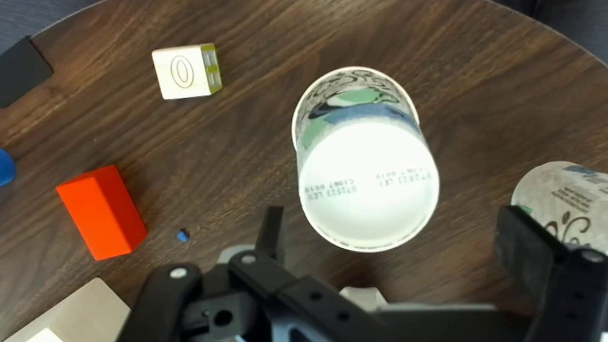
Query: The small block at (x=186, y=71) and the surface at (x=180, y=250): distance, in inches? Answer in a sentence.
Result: The real-world distance between the small block at (x=186, y=71) and the surface at (x=180, y=250) is approximately 5.7 inches.
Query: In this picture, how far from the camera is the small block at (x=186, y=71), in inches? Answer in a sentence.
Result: In this image, the depth of the small block at (x=186, y=71) is roughly 9.5 inches.
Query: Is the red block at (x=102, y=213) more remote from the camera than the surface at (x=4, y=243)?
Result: no
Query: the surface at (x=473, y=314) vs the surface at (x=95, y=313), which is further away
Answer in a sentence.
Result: Of the surface at (x=473, y=314) and the surface at (x=95, y=313), the one with the larger depth is the surface at (x=95, y=313).
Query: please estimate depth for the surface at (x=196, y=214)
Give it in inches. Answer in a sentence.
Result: In this image, the depth of the surface at (x=196, y=214) is roughly 12.0 inches.
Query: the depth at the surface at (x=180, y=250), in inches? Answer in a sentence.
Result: The surface at (x=180, y=250) lies at roughly 12.4 inches from the camera.
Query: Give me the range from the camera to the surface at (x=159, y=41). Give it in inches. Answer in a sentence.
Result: The distance between the lens and the surface at (x=159, y=41) is 10.4 inches.
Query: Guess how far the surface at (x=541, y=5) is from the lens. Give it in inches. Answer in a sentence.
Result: The distance between the lens and the surface at (x=541, y=5) is 43.1 inches.
